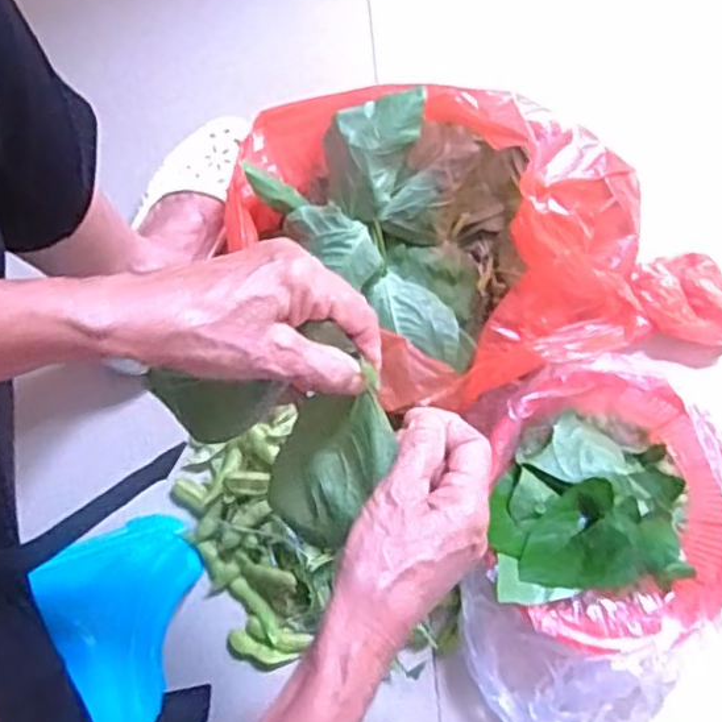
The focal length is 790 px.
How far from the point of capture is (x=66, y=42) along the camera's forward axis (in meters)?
0.739

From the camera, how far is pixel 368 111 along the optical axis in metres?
0.583

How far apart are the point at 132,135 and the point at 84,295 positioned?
43.6cm

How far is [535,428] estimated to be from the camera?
61.1cm

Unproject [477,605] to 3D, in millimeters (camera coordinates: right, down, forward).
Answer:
(84, 174, 576)

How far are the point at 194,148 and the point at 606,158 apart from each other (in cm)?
34.8

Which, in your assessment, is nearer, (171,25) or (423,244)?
(423,244)

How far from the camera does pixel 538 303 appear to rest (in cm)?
56.7

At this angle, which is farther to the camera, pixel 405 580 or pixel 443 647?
pixel 443 647

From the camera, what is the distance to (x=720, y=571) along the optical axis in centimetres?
56.4

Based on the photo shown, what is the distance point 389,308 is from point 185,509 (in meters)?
0.239

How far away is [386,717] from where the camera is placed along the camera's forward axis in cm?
63.8

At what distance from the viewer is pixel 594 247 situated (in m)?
0.577

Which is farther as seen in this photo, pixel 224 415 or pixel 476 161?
pixel 476 161

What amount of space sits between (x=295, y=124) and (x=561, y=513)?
359 millimetres

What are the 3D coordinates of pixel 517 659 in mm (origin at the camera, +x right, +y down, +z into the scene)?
(119, 226, 616)

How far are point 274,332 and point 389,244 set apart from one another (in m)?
0.316

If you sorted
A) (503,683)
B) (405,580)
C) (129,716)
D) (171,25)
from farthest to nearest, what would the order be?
(171,25) → (503,683) → (129,716) → (405,580)

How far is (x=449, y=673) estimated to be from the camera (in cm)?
64.0

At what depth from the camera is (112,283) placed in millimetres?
330

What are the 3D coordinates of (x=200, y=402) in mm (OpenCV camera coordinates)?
(-83, 21, 424)

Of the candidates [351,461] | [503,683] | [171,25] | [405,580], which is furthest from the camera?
[171,25]

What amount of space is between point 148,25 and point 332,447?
531 mm
